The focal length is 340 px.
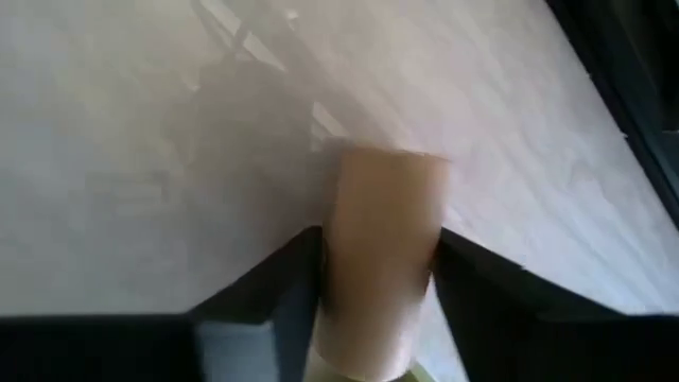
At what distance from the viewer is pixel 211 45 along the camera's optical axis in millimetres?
90

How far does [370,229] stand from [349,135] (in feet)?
0.101

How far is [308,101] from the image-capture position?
9.8 cm

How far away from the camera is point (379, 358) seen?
0.090 meters

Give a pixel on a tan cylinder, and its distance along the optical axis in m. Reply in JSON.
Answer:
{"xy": [381, 255], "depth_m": 0.087}

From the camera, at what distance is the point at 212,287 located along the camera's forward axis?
10.2cm

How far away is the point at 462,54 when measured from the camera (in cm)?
10.5

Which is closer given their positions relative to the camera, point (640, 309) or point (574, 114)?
point (574, 114)

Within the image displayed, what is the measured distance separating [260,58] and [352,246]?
0.183 ft

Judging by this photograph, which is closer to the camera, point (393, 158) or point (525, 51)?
point (393, 158)

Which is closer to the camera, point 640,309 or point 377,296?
point 377,296

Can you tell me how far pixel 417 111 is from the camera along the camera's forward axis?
0.348 feet

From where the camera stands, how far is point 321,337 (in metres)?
0.096

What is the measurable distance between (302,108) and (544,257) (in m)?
0.106

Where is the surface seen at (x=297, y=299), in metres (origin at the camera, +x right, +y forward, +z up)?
(-0.009, 0.077, -0.025)

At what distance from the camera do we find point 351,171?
3.61 inches

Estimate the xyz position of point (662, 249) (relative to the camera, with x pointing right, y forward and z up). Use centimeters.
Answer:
(13.6, 14.3, -2.5)
